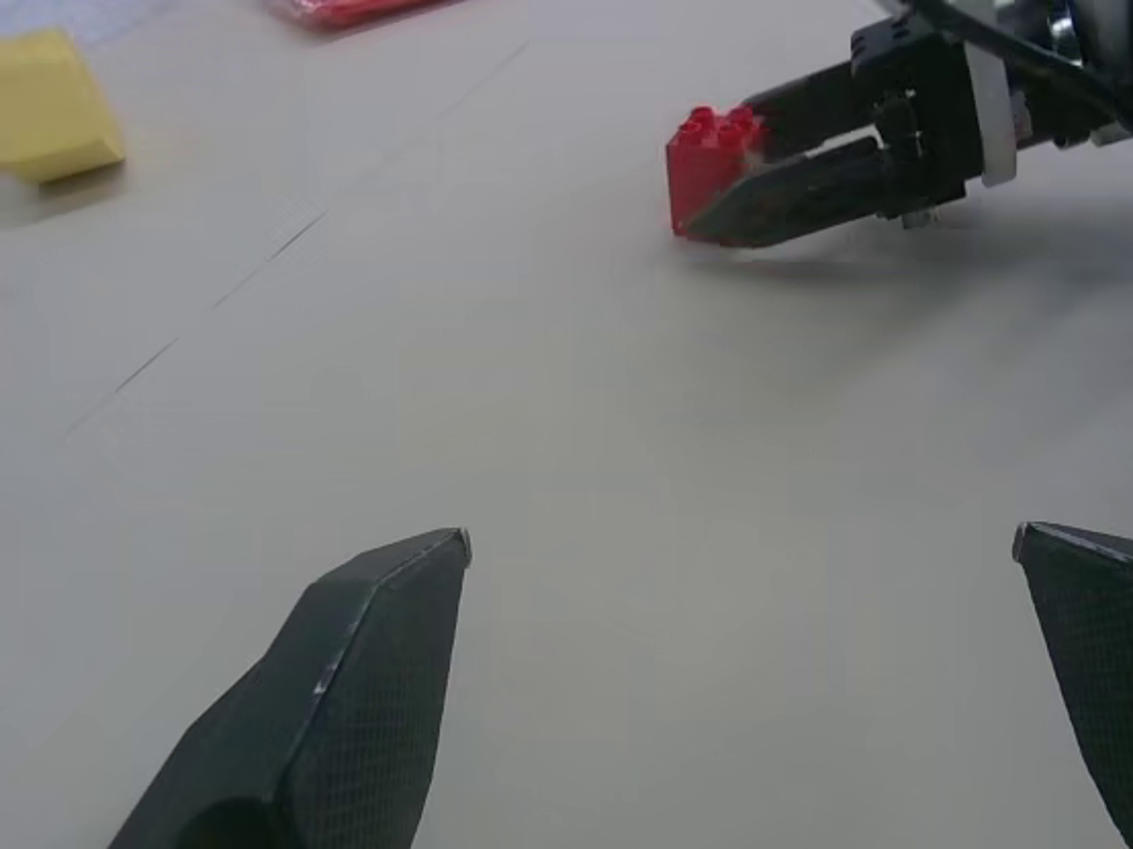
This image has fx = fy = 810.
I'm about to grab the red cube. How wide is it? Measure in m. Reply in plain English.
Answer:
That'd be about 0.025 metres.
